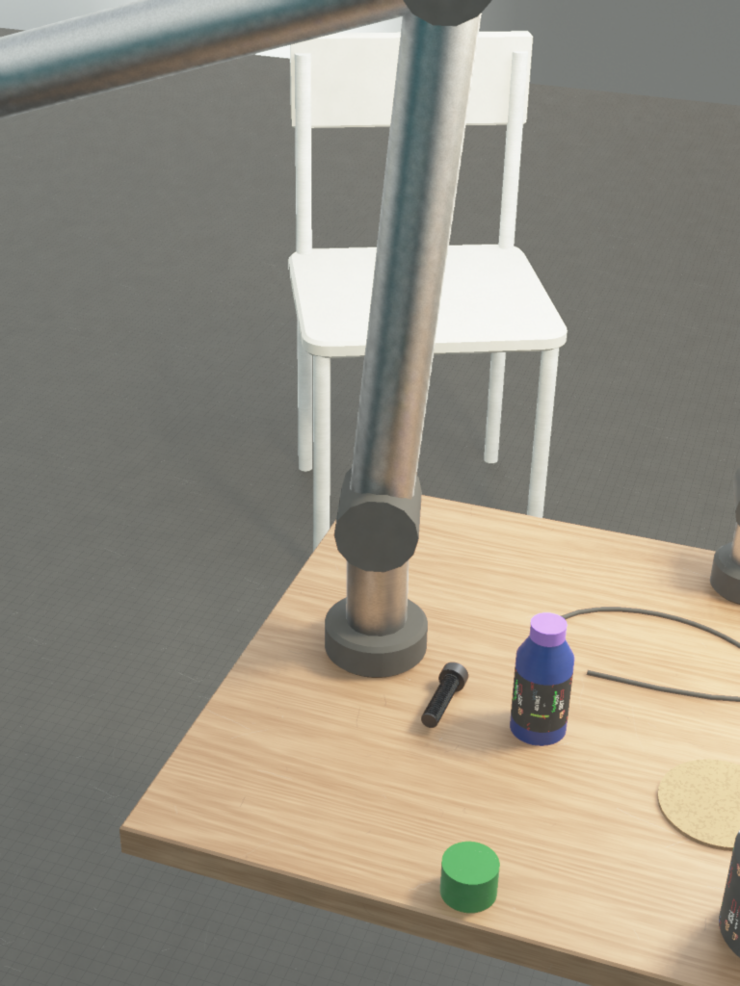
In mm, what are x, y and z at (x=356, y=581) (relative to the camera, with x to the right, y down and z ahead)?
(-12, 79, 1239)

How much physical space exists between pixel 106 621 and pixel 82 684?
6.60 inches

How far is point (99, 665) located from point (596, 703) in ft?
3.911

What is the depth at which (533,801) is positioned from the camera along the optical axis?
113.2 centimetres

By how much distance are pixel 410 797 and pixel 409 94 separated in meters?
0.553

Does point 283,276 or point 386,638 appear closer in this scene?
point 386,638

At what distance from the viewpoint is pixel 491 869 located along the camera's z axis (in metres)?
1.026

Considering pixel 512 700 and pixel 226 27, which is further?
pixel 512 700

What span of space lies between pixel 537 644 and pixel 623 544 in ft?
1.136

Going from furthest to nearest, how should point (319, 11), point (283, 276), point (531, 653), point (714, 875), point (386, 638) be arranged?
point (283, 276) → point (386, 638) → point (531, 653) → point (714, 875) → point (319, 11)

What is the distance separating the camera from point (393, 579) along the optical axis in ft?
4.047

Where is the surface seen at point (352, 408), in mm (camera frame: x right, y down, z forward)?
(-39, -184, 3027)

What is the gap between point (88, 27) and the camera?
3.297 ft

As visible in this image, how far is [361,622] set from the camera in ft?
4.128

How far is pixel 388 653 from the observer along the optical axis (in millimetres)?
1248

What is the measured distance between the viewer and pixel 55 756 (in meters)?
2.056

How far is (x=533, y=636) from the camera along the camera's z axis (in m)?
1.151
